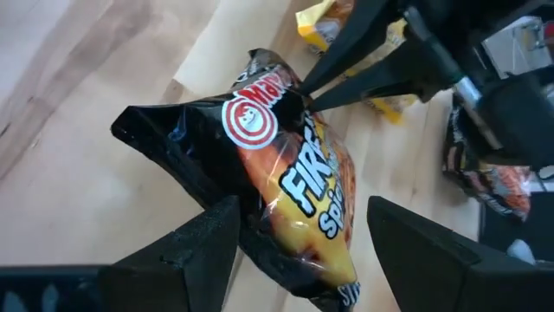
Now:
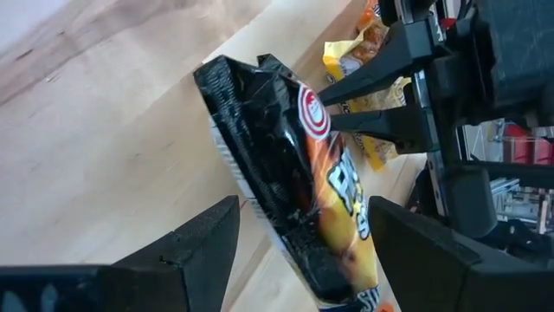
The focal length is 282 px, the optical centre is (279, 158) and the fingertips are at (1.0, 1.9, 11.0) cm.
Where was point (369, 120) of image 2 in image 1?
[368, 79]
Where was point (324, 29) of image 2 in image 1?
[289, 2]
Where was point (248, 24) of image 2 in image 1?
[207, 26]
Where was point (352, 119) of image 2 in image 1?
[352, 86]
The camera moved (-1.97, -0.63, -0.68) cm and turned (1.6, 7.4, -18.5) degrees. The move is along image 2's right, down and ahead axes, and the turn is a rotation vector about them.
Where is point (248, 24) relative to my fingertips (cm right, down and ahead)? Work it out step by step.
Same point in image 1: (207, 26)
Lens distortion: small
Corrected for the turn = (207, 26) rotated by (-1.6, -7.4, 18.5) degrees = (215, 9)
Parallax in x = 215 - 248 = -33 px
Pixels from centre = 215 - 279 = -64 px
Depth = (focal length * move right - pixels from centre * move ahead) / parallax = (282 * (-1.97) - (-64) * (-0.68)) / (-33) = (-555.54 - 43.52) / (-33) = -599.06 / (-33) = 18.2 cm
Right of the camera = (x - centre x) * depth / focal length = (248 - 279) * 18.2 / 282 = -2.0 cm
Down from the camera = (y - centre y) * depth / focal length = (24 - 158) * 18.2 / 282 = -8.6 cm
Offset = (right, down, depth) - fingertips = (-2.0, -8.6, 18.2) - (1.0, 1.9, 11.0) = (-3.0, -10.5, 7.2) cm
Between the fingers? no
